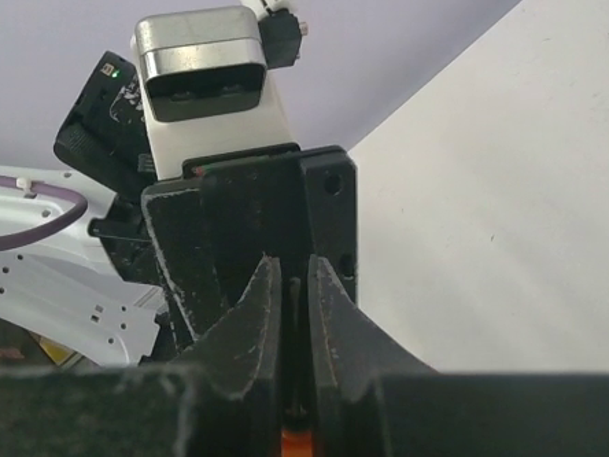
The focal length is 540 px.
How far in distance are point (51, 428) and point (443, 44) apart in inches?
34.10

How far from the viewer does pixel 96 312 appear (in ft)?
1.671

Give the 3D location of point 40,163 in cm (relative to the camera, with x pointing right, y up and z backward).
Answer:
(-36.8, 9.0, -73.8)

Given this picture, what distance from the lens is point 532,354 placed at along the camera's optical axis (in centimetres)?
45.2

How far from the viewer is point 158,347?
0.546m

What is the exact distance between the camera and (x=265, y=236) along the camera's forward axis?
7.99 inches

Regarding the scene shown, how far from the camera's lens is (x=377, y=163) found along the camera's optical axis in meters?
0.726

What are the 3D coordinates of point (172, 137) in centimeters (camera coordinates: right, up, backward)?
(-5.1, 3.5, -20.4)

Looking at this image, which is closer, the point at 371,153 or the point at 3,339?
the point at 371,153

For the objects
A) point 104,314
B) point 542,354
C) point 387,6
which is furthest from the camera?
point 387,6

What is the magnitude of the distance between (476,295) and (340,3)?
449 mm

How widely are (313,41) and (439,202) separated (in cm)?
30.8

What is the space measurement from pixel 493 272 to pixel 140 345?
1.155 ft

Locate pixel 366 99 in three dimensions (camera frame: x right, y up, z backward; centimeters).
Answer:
(9.8, 20.2, -83.0)

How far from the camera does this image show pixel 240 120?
0.206 m

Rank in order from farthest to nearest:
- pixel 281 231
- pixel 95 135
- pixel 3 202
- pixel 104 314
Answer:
1. pixel 104 314
2. pixel 3 202
3. pixel 95 135
4. pixel 281 231

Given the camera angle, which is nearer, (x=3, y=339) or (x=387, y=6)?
(x=387, y=6)

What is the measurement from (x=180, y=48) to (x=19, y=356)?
2.931 feet

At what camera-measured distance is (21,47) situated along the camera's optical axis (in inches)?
25.46

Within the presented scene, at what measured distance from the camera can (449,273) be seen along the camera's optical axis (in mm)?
552

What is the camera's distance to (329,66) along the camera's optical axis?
2.566 feet

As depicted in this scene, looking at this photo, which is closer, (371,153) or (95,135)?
(95,135)

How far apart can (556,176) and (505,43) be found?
25.5 centimetres
